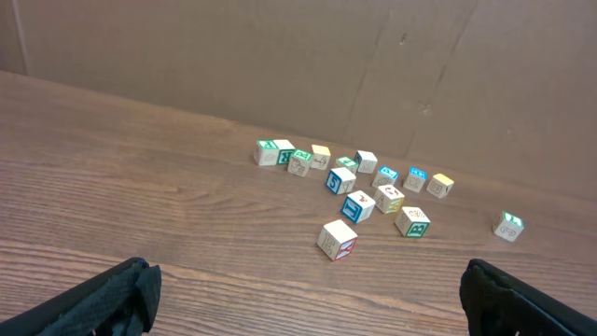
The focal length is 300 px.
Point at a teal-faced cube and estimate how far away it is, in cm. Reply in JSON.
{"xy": [301, 158], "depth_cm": 47.9}
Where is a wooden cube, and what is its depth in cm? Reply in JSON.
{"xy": [359, 203], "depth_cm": 40.8}
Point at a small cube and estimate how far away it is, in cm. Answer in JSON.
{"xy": [337, 241], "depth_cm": 33.5}
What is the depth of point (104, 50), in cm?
58.2
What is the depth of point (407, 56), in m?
0.56
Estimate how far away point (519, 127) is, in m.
0.64
